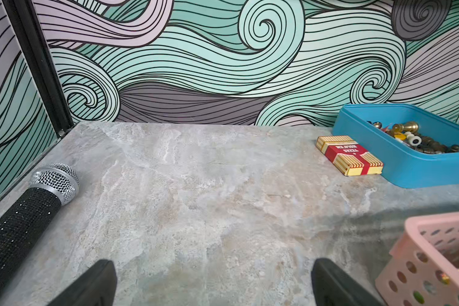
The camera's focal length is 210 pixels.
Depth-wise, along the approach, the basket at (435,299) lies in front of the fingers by 27 millimeters.
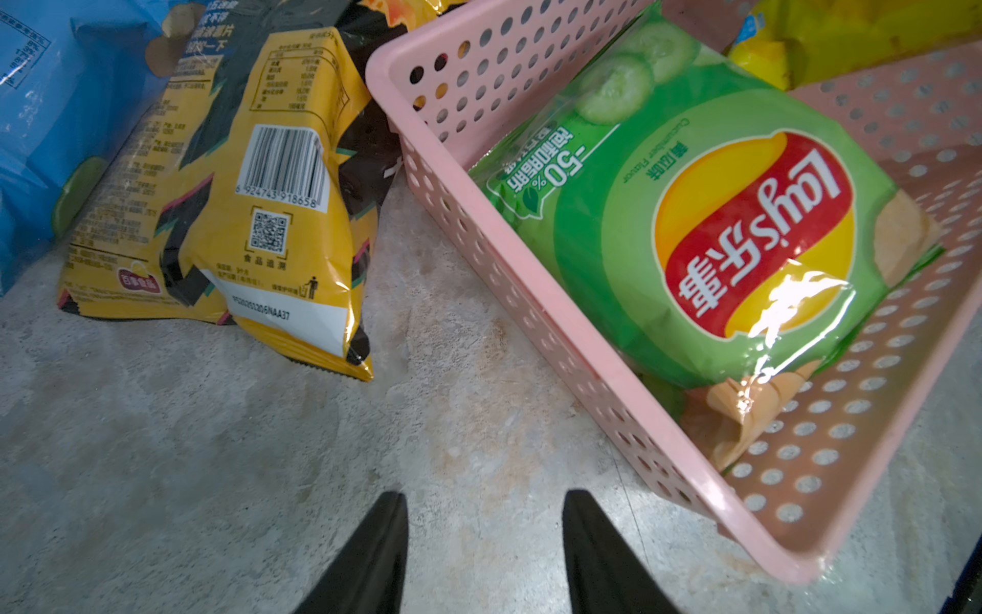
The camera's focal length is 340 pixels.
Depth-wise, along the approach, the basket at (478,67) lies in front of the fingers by 162 millimeters.
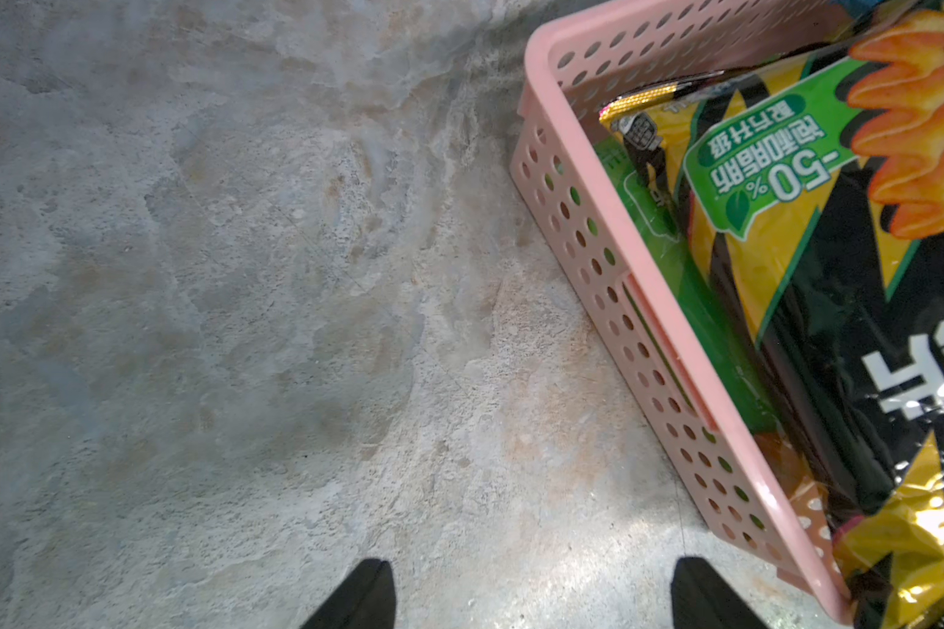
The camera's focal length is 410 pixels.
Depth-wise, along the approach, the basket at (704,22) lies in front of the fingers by 200 millimeters.
